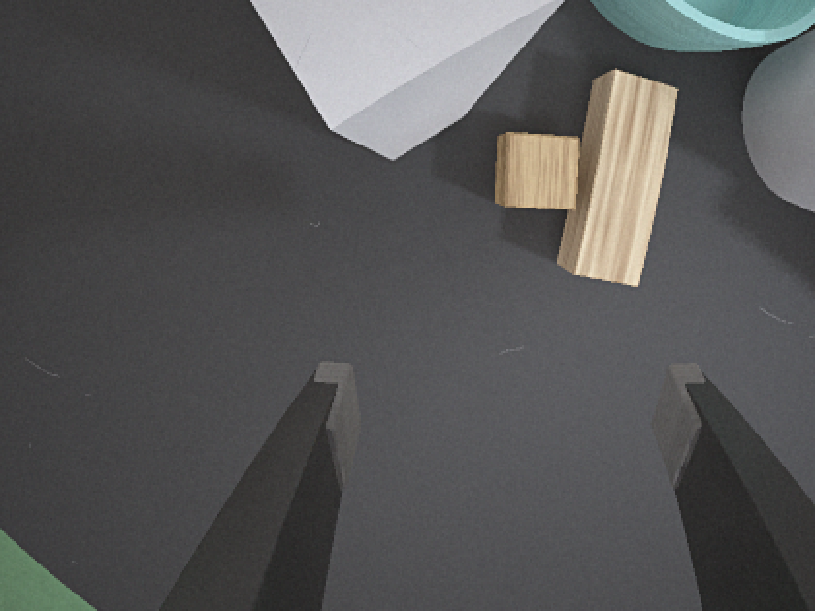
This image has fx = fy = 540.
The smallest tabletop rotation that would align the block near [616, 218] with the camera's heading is 6 deg.
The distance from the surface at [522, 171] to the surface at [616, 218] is 4 cm.
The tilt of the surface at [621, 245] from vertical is 90 deg.
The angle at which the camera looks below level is 76 deg.
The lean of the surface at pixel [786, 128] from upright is 5 deg.
